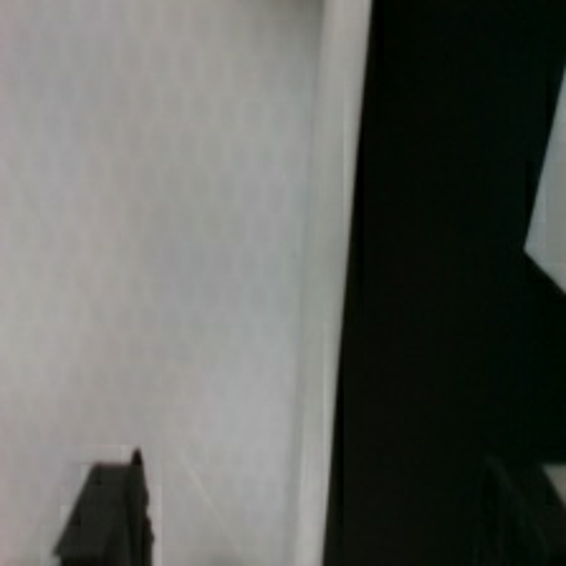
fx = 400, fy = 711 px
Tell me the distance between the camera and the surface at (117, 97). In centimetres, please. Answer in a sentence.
The depth is 10.9 centimeters.

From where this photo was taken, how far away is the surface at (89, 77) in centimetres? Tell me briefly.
10.8 centimeters or so.

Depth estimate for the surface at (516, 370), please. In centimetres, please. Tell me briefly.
12.7 centimeters or so.

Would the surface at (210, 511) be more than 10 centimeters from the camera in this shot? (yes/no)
yes

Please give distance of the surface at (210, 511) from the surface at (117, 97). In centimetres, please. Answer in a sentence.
The distance is about 7.8 centimeters.

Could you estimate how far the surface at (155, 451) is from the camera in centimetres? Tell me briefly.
About 12.9 centimeters from the camera.

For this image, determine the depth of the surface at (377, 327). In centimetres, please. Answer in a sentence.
The surface at (377, 327) sits about 12.3 centimeters away.

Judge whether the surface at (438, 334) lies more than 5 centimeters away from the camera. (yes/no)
yes

